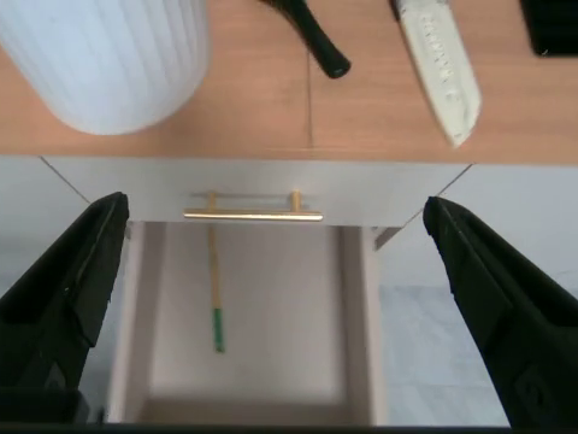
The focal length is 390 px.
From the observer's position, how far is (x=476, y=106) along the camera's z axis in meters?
0.35

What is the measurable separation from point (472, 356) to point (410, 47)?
2.991 ft

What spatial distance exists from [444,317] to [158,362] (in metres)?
0.76

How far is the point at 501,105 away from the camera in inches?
14.14

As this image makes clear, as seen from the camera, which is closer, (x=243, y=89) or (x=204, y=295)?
(x=243, y=89)

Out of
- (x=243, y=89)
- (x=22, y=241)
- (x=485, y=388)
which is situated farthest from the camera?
(x=485, y=388)

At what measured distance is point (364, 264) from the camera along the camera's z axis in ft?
1.94

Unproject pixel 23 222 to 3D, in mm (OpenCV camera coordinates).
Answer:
(-338, 7, 466)

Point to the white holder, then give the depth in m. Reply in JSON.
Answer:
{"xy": [95, 54], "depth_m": 0.218}

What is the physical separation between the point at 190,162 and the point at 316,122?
113mm

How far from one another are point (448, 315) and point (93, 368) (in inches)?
36.65

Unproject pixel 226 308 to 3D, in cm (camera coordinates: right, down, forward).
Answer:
(-10.8, 15.7, 66.6)

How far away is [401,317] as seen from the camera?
3.448ft

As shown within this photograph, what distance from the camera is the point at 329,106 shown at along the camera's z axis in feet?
1.12

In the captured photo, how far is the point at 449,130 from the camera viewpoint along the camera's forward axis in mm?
336

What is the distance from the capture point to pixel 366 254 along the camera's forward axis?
59.2 centimetres

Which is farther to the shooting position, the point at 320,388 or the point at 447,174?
the point at 320,388

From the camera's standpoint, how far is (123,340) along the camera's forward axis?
0.50m

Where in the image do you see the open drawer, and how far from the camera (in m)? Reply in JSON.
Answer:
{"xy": [276, 326], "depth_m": 0.663}
